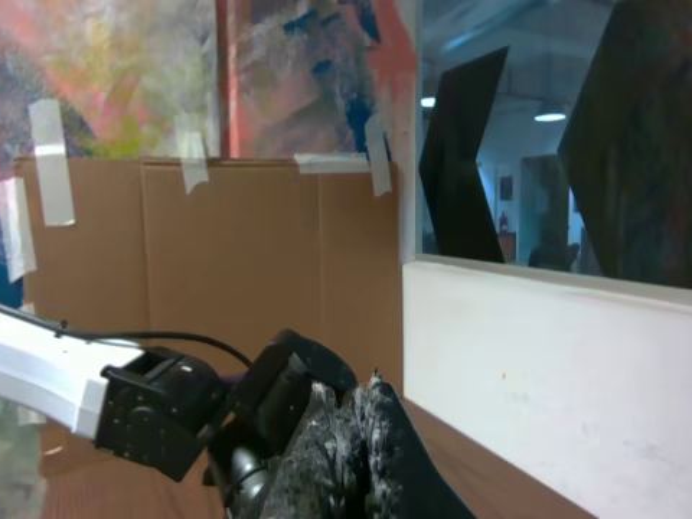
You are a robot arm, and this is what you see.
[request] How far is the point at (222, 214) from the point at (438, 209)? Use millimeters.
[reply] 511
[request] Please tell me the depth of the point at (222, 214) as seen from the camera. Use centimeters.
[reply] 95.8
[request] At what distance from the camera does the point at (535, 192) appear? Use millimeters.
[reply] 878
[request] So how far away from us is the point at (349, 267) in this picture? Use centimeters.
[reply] 112.3
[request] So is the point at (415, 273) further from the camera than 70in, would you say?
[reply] No.
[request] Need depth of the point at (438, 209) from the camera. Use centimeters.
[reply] 113.6
